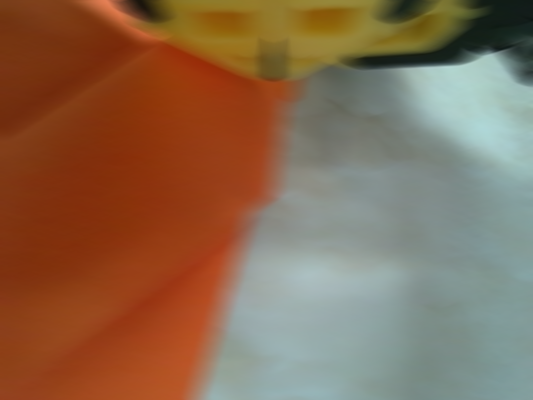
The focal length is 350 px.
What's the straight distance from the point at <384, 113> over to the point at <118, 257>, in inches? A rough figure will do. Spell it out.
five inches
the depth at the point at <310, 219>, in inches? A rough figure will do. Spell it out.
four inches
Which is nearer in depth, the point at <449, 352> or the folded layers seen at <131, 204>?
the folded layers seen at <131, 204>
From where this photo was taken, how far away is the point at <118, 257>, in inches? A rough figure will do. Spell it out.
three inches
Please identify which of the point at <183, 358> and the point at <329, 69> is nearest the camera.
the point at <183, 358>
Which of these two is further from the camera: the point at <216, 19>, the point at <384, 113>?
the point at <384, 113>
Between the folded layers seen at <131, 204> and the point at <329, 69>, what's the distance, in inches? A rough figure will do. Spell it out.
four inches
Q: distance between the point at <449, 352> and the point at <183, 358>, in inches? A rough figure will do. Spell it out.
five inches
